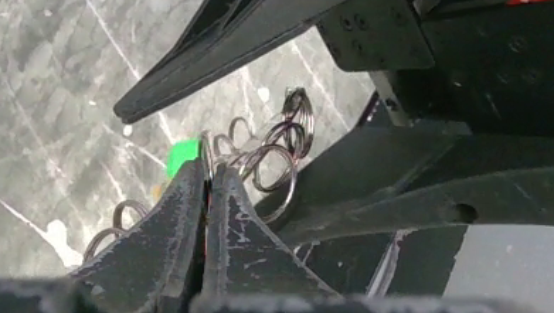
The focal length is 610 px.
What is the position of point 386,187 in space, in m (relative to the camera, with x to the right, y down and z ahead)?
(0.032, 0.009, 0.185)

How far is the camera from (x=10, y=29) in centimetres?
37.7

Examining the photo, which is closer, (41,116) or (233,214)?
(233,214)

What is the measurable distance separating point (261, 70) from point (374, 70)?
24.7cm

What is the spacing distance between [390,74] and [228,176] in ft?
0.34

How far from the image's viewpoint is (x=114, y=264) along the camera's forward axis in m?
0.09

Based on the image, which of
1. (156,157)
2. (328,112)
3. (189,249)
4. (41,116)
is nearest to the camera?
(189,249)

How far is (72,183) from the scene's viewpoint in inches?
14.57

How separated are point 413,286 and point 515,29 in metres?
0.32

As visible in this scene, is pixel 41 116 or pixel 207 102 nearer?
pixel 41 116

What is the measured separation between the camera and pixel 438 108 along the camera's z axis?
214 millimetres

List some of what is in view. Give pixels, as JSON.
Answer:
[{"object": "keyring", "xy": [275, 163]}]

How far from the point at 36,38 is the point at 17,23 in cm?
1.5

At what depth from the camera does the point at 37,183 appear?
0.36 meters

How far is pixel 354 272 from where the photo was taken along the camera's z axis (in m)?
0.44

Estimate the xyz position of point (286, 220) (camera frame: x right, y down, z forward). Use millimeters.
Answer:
(3, 20, 194)

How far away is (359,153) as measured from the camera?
21.2cm

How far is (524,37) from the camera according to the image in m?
0.16
